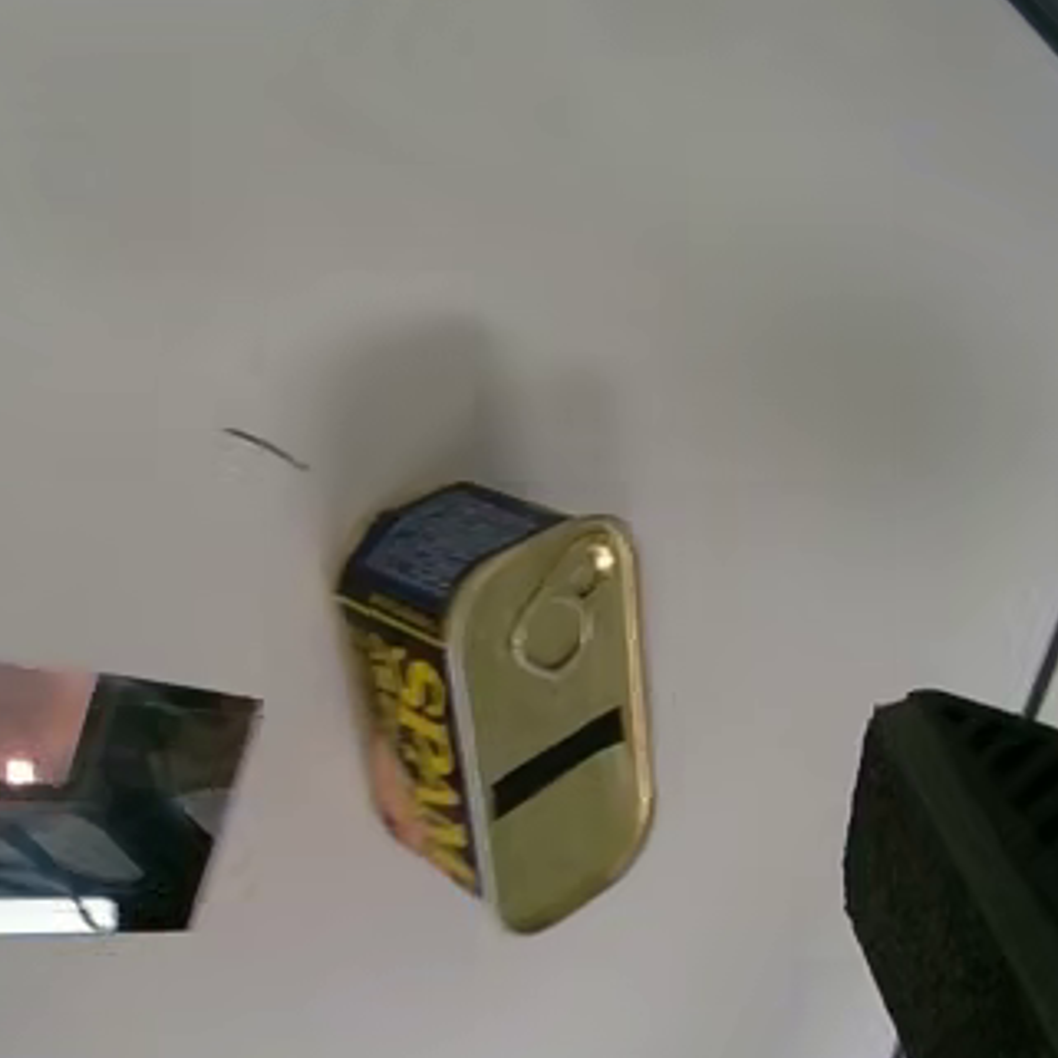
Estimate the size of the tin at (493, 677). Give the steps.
Real size ≈ 10.4 cm
Endpoints: (480, 484), (511, 928)
Size in the image = √((511 − 480)² + (928 − 484)²) = 445 px
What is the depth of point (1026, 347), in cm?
45.6
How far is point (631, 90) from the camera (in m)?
0.307
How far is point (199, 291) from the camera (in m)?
0.255
